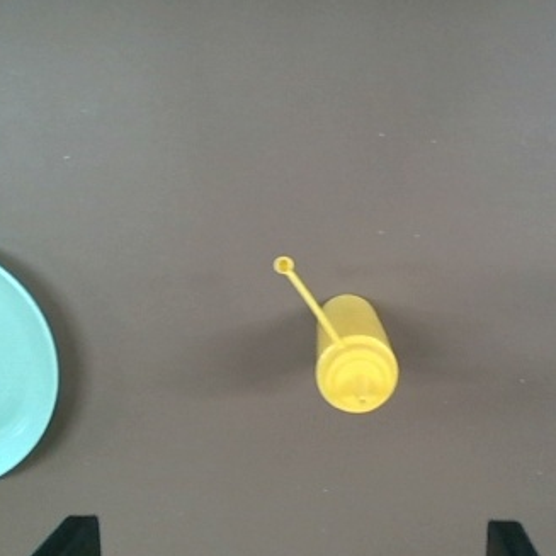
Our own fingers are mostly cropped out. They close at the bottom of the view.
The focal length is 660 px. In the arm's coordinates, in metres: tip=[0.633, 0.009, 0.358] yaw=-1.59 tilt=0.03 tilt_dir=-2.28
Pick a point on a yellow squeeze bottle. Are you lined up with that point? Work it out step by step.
Yellow squeeze bottle: at (356, 359)
Where the gripper would land: (312, 309)
Offset right in the image ≈ 0.026 m
Offset up in the image ≈ -0.006 m
Image right, in the arm's axes = (cos(yaw), sin(yaw)) = (cos(-1.59), sin(-1.59)) = (-0.019, -1.000)
Image up, in the arm's axes = (-sin(yaw), cos(yaw)) = (1.000, -0.019)
Move = offset right · image right + offset up · image up = 0.026 · (-0.019, -1.000) + (-0.006) · (1.000, -0.019) = (-0.006, -0.026) m
Goal = tip + move = (0.633, 0.009) + (-0.006, -0.026) = (0.627, -0.017) m
Length of the move = √((-0.006)² + (-0.026)²) = 0.027 m
Lined up (within 0.02 m)? 0.027 ≥ 0.02, so no
